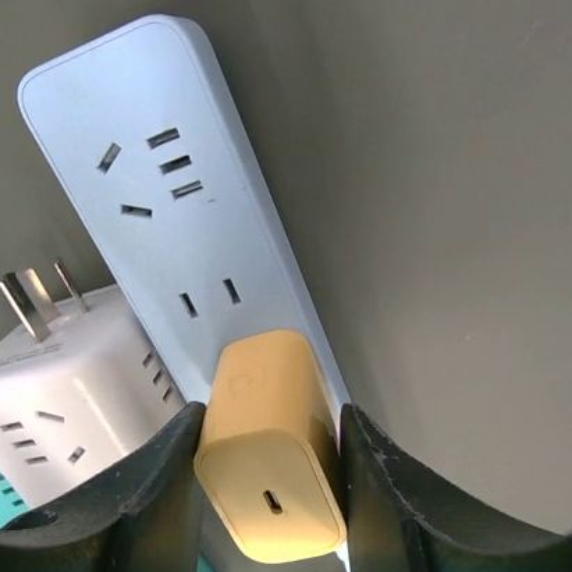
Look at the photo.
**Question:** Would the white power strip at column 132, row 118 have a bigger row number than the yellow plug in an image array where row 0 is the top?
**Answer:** No.

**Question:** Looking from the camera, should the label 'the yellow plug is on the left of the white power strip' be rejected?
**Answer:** Yes.

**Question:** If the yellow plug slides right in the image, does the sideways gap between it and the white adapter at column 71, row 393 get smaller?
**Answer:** No.

